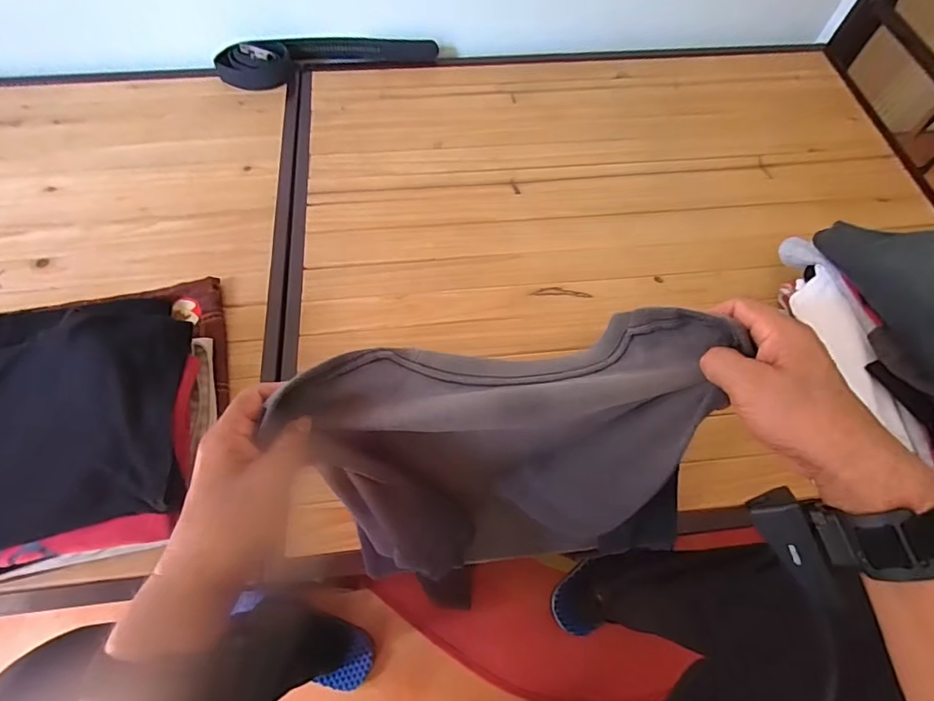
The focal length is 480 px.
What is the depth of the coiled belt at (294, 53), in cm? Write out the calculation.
Endpoints: (213, 66), (439, 53)
Physical size ≈ 37.5 cm
Size in pixels = √((439 − 213)² + (66 − 53)²) = 226 px
Distance = focal length × physical size ÷ size in pixels = 480 × 37.5 ÷ 226 = 79.6 cm
